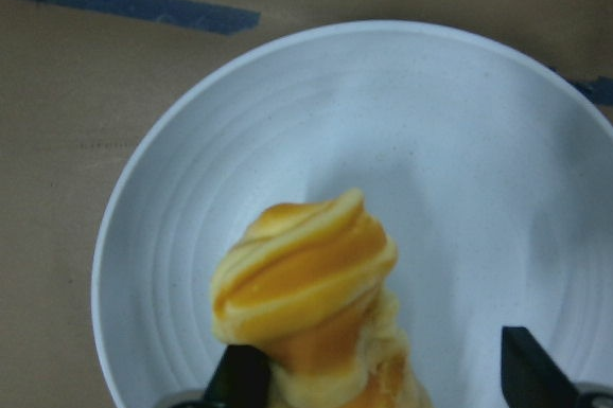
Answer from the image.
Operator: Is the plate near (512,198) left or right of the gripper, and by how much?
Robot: 0.053 m right
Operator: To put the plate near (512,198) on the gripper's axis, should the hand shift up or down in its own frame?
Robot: up
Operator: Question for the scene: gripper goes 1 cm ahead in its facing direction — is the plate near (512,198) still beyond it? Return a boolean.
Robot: true
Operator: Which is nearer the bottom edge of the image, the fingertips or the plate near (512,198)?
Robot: the fingertips
